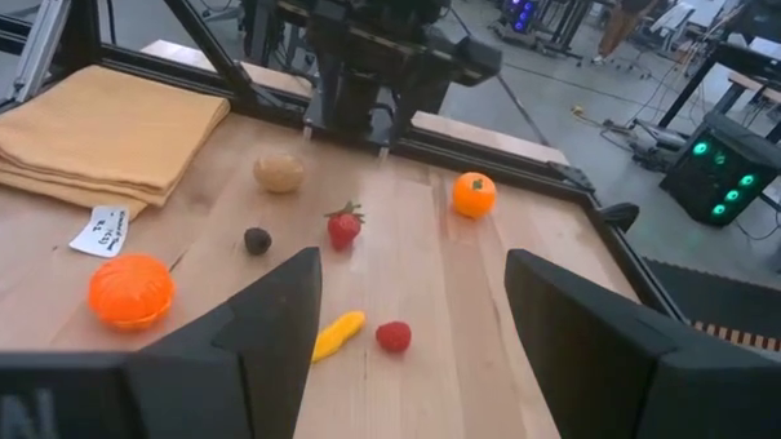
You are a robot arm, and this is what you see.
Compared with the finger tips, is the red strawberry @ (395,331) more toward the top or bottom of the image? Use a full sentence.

The red strawberry @ (395,331) is nearer the bottom of the image than the finger tips.

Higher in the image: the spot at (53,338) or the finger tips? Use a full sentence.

The finger tips are higher in the image.

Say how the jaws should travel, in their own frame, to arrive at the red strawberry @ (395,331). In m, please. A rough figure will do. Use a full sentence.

The hand-frame displacement from the fingertips to the red strawberry @ (395,331) is 0.01m right, 0.15m down and 0.17m forward.

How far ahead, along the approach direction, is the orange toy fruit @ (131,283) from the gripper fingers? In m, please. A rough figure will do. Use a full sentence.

Only counting the approach direction, the orange toy fruit @ (131,283) is forward of the fingertip plane by 0.14m.

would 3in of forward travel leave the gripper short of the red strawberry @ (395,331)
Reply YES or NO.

YES

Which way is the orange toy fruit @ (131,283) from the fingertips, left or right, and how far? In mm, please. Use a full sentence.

The left/right displacement of the orange toy fruit @ (131,283) relative to the tool tip is 168mm left.

